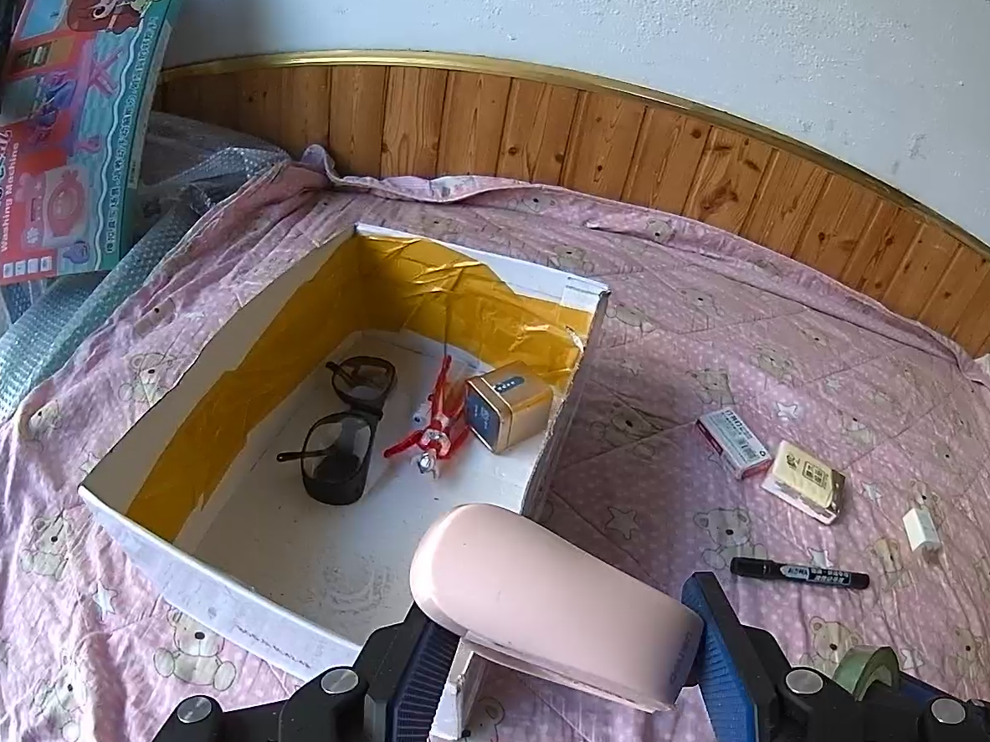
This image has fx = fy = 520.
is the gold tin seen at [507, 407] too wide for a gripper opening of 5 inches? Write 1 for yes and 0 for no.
0
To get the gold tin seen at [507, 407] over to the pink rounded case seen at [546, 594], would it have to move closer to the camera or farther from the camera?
closer
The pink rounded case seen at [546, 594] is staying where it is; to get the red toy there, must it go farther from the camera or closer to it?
closer
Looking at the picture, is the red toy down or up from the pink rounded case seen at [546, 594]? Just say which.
up
